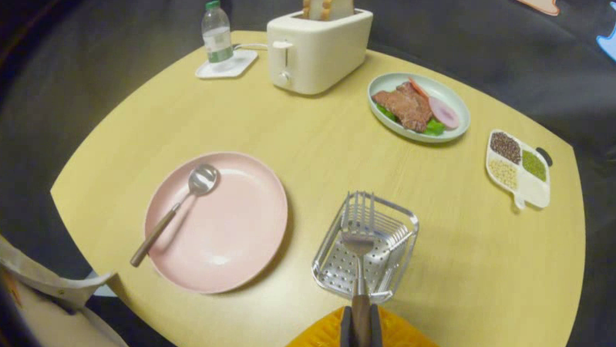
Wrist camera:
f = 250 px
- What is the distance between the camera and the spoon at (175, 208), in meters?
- Its depth is about 0.335 m.
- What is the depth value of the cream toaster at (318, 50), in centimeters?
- That's 37.6 cm.
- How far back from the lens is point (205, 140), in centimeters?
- Roughly 42.8 cm from the viewpoint.
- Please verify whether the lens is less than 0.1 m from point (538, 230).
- no
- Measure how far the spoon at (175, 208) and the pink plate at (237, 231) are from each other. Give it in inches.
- Close to 4.3 in.
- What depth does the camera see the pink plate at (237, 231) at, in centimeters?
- Its depth is about 32.3 cm.
